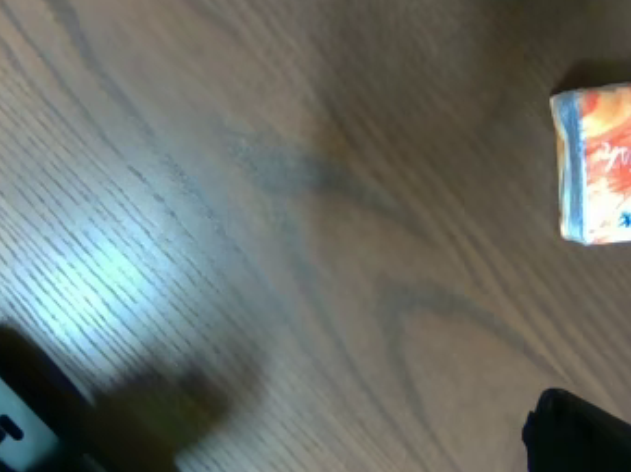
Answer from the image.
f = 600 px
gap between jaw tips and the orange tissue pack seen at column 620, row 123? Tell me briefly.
About 25.9 cm straight-line.
